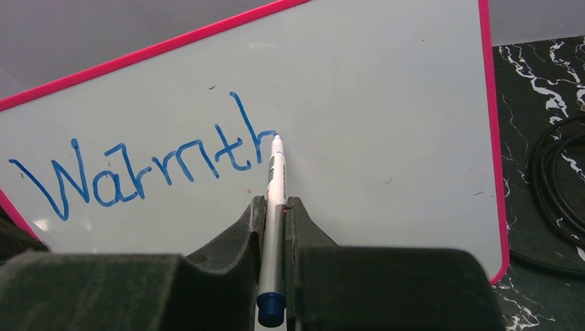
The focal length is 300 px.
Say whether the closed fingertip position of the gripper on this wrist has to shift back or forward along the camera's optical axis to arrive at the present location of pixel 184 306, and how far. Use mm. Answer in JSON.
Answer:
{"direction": "back", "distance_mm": 106}

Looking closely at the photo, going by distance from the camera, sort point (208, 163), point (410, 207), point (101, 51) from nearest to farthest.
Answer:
1. point (208, 163)
2. point (410, 207)
3. point (101, 51)

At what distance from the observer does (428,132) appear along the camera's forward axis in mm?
212

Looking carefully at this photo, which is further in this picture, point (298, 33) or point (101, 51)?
point (101, 51)

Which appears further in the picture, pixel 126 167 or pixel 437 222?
pixel 437 222

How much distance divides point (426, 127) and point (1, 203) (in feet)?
0.964

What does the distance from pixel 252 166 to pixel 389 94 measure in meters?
0.105

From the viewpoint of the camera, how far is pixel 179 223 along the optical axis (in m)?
0.218

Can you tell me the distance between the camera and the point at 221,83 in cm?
19.0

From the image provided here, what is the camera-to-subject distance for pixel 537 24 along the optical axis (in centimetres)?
46.1

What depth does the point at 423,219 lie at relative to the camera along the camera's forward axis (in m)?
0.238

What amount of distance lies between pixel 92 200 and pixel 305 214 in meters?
0.168

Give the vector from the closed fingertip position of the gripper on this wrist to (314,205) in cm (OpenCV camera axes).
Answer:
(2.4, 1.0, 7.5)

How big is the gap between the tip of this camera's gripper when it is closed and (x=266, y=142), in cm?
6.7

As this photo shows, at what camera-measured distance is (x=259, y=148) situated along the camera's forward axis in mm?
206

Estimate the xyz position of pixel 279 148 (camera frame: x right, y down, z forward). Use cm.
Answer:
(-0.9, -1.3, 19.1)

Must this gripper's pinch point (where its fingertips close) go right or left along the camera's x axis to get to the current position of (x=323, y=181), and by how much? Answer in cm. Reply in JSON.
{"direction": "right", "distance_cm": 3.0}

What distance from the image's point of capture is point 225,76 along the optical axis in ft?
0.620

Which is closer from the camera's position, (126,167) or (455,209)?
(126,167)

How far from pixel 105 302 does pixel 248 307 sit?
58mm

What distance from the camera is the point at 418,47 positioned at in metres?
0.194

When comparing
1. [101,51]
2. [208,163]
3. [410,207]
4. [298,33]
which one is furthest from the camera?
[101,51]

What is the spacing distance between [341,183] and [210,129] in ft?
0.327

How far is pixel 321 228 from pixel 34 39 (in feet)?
2.404

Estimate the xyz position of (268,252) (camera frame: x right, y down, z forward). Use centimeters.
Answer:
(-0.9, 3.0, 10.6)

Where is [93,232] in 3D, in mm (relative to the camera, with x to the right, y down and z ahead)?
(-143, 46, 212)

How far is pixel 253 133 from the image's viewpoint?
0.202m
